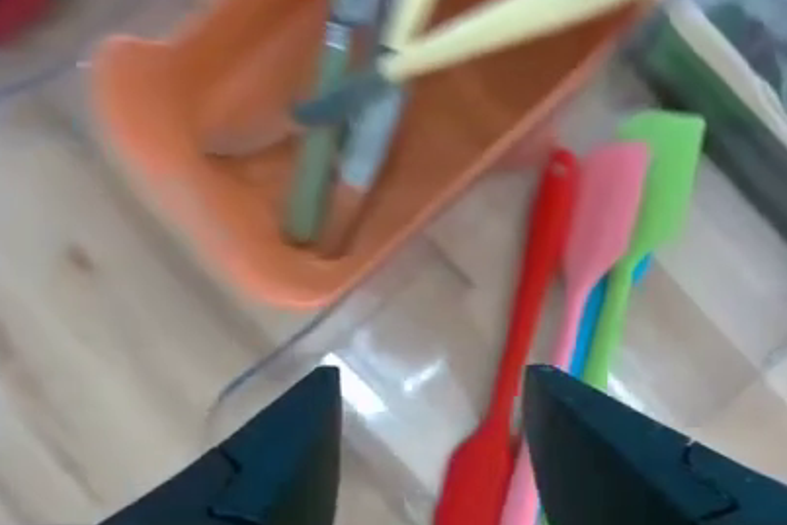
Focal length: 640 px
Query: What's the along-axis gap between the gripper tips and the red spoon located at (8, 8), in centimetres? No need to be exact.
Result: ~25 centimetres
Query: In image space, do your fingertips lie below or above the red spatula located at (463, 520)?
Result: above
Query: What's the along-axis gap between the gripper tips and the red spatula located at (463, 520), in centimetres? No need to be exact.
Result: ~16 centimetres
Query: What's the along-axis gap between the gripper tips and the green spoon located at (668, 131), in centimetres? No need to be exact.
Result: ~20 centimetres
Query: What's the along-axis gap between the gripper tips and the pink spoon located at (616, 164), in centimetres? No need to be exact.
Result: ~20 centimetres
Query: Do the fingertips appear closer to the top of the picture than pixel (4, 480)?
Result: yes
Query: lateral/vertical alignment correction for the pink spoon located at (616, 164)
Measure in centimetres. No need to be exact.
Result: right 9 centimetres; up 1 centimetre
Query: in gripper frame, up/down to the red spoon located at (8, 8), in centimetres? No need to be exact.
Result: up 8 centimetres
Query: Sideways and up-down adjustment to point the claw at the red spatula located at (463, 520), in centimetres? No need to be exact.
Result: right 3 centimetres; down 16 centimetres
